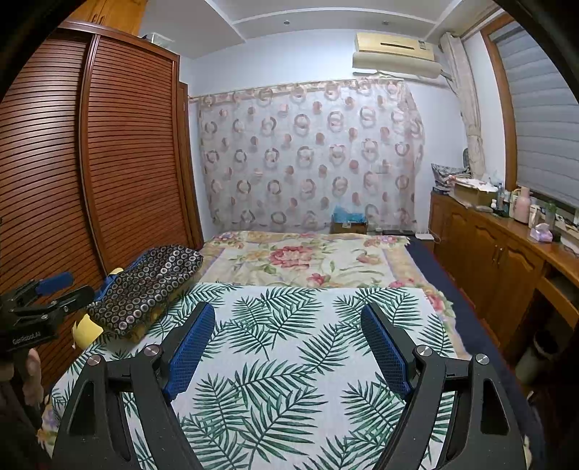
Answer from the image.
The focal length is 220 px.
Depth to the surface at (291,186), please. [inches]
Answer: roughly 81.5 in
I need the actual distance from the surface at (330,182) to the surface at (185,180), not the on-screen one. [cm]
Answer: roughly 127.7 cm
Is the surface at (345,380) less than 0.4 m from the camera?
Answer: yes
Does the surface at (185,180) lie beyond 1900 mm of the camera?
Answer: no
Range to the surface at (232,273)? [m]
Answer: roughly 1.071 m
